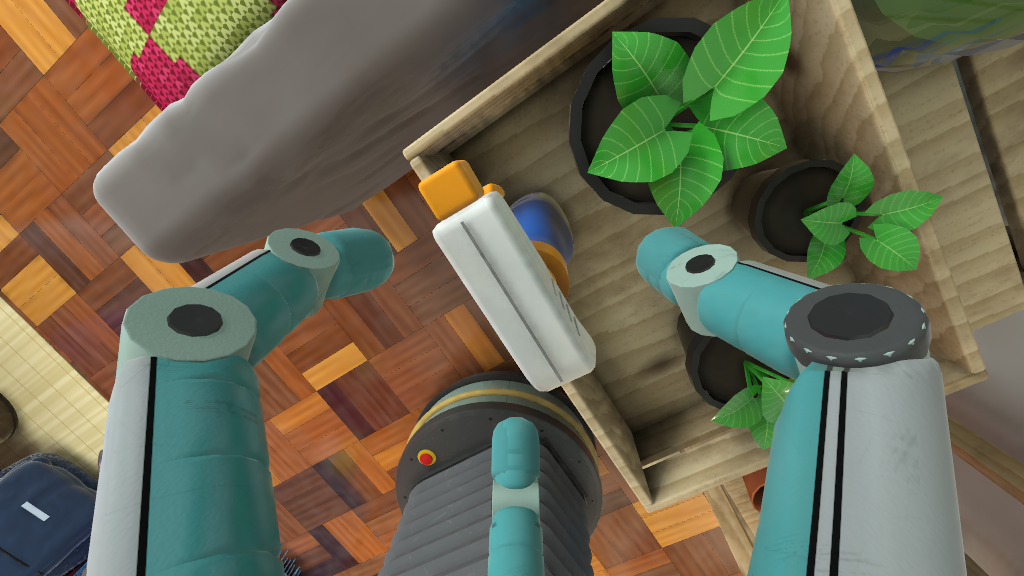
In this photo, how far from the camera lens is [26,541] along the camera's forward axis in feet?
4.105

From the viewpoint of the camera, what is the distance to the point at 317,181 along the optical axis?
1.883ft

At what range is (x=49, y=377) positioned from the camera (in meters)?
1.372

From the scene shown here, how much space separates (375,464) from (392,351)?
0.440 metres

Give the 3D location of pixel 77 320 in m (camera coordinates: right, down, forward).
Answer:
(-1.373, 0.103, 1.295)

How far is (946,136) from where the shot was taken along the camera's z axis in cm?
28.4

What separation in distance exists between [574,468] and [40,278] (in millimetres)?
1688

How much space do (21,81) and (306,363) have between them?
3.371 ft

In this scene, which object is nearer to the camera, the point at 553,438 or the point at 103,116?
the point at 553,438

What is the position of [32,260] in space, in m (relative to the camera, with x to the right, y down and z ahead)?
(-1.451, -0.083, 1.240)

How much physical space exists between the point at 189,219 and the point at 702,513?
1551 mm

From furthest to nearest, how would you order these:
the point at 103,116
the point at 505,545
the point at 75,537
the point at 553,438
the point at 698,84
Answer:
the point at 75,537 > the point at 103,116 > the point at 553,438 > the point at 698,84 > the point at 505,545

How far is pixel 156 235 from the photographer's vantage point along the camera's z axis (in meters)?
0.498

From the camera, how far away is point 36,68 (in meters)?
1.058

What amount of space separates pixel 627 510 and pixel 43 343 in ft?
6.506

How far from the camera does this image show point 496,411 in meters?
0.984

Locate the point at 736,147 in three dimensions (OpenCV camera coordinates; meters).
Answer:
(0.097, -0.061, 0.177)

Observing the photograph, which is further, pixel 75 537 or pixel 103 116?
pixel 75 537

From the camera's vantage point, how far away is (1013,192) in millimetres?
292

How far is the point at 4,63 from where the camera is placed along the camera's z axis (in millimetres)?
1060

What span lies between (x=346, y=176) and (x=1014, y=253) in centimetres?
75.2

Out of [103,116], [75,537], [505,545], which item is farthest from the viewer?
[75,537]

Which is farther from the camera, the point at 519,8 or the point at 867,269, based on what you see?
the point at 519,8
